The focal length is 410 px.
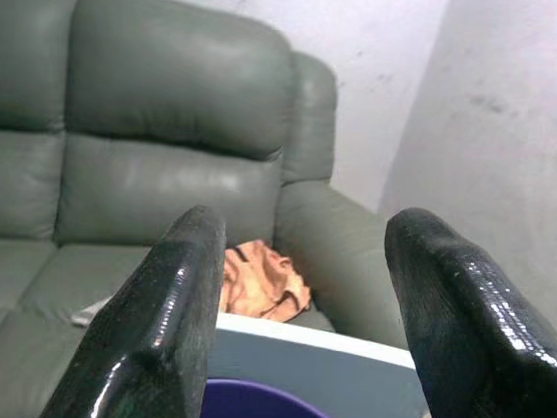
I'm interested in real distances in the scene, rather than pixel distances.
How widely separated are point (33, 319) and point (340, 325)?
544 millimetres

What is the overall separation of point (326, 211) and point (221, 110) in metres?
0.341

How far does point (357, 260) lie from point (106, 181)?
57.5 centimetres

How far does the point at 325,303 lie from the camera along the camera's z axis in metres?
0.834

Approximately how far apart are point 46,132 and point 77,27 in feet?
0.802

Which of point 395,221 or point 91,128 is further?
point 91,128

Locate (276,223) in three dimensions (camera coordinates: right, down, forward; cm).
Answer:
(-0.5, 3.5, 104.0)

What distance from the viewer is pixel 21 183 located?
873mm

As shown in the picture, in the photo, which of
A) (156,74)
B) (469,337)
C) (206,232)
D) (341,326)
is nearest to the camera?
(469,337)

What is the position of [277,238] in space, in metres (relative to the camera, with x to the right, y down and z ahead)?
(-0.002, 0.071, 1.019)

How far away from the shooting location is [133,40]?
89.0 cm

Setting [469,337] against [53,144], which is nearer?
[469,337]

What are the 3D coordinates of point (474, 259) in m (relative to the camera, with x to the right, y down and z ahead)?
(0.034, 0.009, 0.071)

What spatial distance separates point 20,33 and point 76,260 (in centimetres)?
49.4

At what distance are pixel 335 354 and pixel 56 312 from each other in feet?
1.744

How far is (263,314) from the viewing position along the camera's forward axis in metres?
0.809

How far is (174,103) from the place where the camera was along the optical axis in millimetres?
926

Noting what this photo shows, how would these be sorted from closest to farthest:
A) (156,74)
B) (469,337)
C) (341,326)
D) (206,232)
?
1. (469,337)
2. (206,232)
3. (341,326)
4. (156,74)

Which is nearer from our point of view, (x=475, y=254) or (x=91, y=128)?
(x=475, y=254)

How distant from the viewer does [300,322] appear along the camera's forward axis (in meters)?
0.792

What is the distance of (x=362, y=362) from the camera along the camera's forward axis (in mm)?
440

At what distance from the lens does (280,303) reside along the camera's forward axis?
0.827 metres

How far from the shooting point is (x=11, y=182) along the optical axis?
86.5 cm
